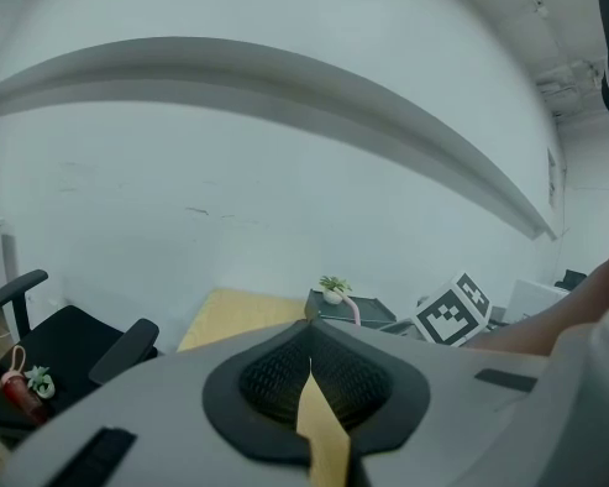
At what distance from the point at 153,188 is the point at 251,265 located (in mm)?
427

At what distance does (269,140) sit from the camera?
22.12 inches

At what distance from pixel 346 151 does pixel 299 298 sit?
0.571 metres

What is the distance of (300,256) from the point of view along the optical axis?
0.659 metres

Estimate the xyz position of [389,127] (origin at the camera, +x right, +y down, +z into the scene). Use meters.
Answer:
(0.348, -0.467, 0.639)

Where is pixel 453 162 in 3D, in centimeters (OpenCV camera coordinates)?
(75.9, -40.1, 74.5)

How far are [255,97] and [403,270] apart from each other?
91.0 cm

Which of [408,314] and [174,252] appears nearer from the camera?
[174,252]

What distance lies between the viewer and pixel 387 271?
75.8 cm

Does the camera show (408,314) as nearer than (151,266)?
No

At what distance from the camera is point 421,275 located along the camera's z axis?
0.816 metres

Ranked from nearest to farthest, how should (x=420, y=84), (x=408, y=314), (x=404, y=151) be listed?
(x=420, y=84) < (x=404, y=151) < (x=408, y=314)

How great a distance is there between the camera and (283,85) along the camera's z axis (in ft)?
1.738

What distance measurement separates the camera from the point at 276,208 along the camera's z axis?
60.9cm

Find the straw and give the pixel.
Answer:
(353,309)

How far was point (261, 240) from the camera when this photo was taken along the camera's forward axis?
61.9cm

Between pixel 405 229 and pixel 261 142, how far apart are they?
26.21 inches

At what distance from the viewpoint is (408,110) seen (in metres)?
0.517
